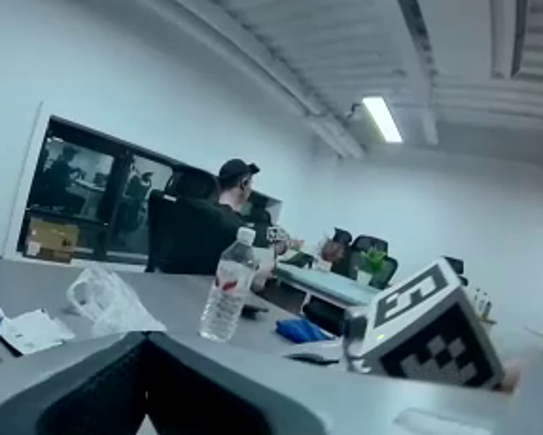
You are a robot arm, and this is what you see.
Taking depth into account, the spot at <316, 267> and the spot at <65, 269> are 208.7 cm apart.
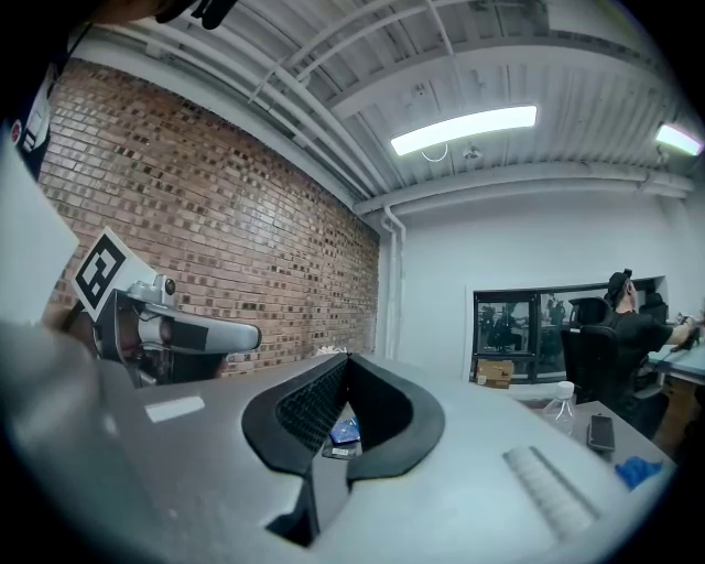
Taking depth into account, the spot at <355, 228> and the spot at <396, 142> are 121.3 cm apart.
